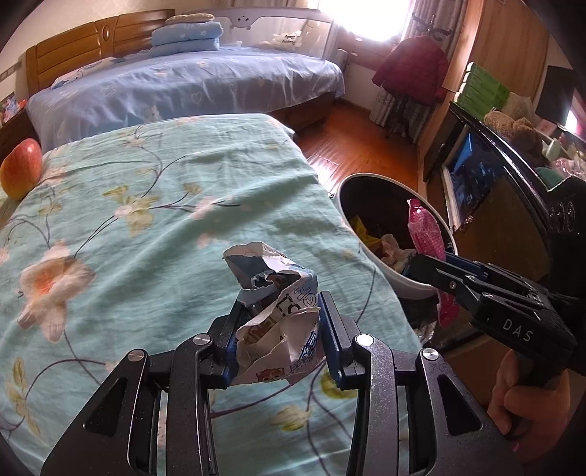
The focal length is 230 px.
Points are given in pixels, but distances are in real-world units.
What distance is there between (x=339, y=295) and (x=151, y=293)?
0.136 m

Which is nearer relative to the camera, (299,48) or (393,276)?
(393,276)

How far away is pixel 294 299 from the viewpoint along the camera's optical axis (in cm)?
9.0

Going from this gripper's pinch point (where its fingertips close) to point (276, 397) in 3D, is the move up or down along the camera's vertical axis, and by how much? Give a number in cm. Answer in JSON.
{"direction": "down", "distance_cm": 5.8}

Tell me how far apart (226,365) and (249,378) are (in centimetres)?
1.3

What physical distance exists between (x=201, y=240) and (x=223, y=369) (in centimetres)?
12.3

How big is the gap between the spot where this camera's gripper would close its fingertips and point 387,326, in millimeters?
87

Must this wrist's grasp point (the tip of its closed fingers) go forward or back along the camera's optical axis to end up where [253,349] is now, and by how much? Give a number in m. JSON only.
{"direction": "back", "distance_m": 0.054}

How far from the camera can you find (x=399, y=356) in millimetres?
68

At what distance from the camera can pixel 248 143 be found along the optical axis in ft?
0.896

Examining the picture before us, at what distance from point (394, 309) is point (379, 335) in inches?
1.29

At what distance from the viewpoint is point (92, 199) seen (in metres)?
0.181

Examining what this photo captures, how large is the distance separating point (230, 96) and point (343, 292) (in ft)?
2.226

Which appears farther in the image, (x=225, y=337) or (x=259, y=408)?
(x=259, y=408)

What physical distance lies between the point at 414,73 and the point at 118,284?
7.261ft

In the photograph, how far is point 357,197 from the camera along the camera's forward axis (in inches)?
12.96

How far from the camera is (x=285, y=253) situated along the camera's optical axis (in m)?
0.181

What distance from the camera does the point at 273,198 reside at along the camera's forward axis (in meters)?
0.213

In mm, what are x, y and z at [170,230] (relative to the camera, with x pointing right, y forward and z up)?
(-92, 170, 9)

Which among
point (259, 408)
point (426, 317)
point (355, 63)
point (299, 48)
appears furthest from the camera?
point (355, 63)

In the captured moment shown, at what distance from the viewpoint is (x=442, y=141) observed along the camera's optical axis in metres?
0.933

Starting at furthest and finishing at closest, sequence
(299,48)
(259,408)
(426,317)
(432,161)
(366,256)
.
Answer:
1. (299,48)
2. (432,161)
3. (426,317)
4. (366,256)
5. (259,408)

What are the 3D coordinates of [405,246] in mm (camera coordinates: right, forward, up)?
(222, 362, -10)

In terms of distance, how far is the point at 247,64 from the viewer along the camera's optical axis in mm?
615

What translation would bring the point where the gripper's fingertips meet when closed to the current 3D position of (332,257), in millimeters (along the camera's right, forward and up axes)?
(41, 49, 21)

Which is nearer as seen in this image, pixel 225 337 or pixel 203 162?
pixel 225 337

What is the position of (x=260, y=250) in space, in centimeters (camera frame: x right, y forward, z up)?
(-0.9, 9.8, -0.4)
